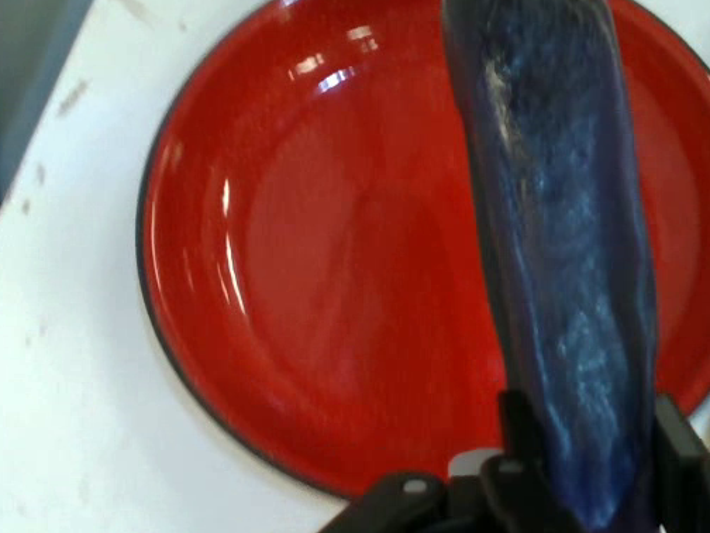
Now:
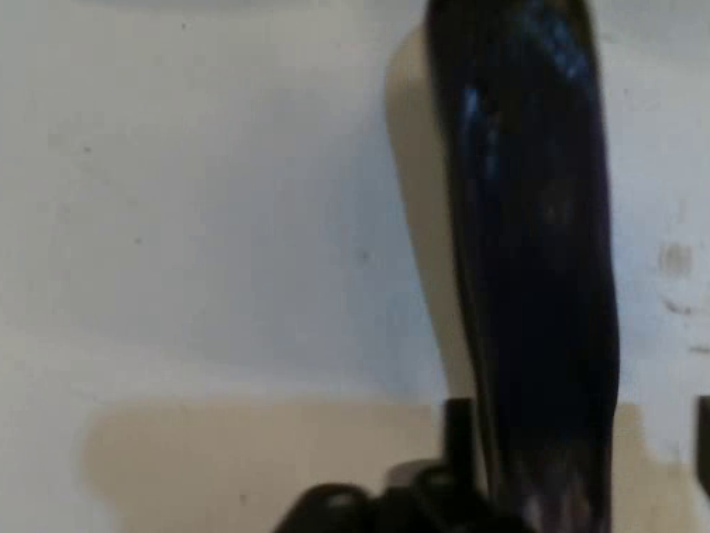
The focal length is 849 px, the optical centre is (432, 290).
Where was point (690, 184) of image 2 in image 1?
out of view
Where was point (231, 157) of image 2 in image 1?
out of view
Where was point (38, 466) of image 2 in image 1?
out of view
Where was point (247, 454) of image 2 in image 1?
out of view
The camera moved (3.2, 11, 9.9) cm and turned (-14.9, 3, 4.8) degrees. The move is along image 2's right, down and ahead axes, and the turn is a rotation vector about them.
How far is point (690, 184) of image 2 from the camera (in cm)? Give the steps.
In image 1: out of view, so can't triangulate
Estimated depth: about 23.9 cm
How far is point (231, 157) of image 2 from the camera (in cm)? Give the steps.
In image 1: out of view, so can't triangulate
Estimated depth: about 23.6 cm
